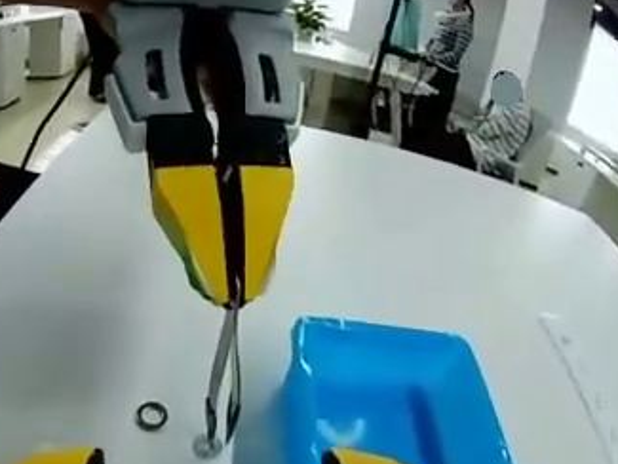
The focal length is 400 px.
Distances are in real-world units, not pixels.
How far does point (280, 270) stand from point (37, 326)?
0.659 ft

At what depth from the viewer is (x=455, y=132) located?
224.2 centimetres

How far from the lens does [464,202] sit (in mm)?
632

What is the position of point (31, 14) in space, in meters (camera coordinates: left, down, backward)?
(2.472, -2.223, -2.763)

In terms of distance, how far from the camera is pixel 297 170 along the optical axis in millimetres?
540

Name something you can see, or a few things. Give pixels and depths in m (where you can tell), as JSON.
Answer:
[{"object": "tweezers", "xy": [219, 379]}, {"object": "container", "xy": [405, 436], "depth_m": 0.230}, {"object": "loose washer", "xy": [154, 415], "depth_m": 0.195}]

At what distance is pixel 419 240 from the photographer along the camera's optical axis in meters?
0.466

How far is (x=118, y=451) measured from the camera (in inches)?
6.66

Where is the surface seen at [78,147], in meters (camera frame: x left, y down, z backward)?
(0.291, -0.118, -0.452)

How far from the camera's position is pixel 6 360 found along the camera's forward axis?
185 mm

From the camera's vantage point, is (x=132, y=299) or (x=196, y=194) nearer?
(x=196, y=194)

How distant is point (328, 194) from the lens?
49.7cm

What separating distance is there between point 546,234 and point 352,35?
3.831m

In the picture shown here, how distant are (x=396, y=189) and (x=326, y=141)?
0.556 feet

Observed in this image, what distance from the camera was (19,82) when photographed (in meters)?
2.572

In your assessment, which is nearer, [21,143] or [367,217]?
[367,217]

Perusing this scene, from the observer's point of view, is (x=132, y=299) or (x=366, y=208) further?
(x=366, y=208)

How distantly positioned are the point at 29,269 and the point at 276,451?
229mm
